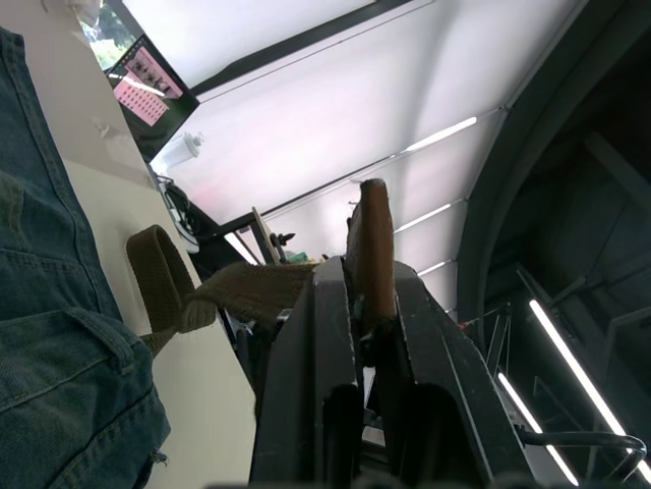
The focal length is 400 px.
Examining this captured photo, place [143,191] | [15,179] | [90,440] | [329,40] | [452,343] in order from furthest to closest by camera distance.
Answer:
[329,40] > [143,191] > [15,179] > [90,440] > [452,343]

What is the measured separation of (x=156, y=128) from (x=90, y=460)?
3.183 feet

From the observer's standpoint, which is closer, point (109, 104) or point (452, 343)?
point (452, 343)

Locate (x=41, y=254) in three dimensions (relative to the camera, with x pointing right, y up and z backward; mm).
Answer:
(-183, -6, -255)

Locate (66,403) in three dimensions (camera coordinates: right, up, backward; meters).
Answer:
(-0.130, -0.079, -0.198)

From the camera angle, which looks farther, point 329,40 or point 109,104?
point 329,40

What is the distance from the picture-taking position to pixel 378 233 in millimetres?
72

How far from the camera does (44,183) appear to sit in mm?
298

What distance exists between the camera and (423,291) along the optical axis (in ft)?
0.246

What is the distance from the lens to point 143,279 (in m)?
0.377

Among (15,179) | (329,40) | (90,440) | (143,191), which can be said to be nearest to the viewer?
(90,440)

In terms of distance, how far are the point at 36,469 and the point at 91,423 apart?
4.3 cm

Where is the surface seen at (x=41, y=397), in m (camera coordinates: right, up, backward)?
(-0.134, -0.071, -0.186)

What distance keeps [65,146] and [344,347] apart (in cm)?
40.2

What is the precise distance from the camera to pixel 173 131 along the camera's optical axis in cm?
109.2

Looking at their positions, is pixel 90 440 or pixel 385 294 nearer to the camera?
pixel 385 294

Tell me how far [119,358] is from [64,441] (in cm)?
5.6

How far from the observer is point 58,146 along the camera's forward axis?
351 millimetres

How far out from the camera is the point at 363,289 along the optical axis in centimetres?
7.2

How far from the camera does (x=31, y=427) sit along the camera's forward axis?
0.172 m

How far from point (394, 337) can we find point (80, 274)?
0.292m

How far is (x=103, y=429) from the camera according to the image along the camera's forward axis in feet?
0.725
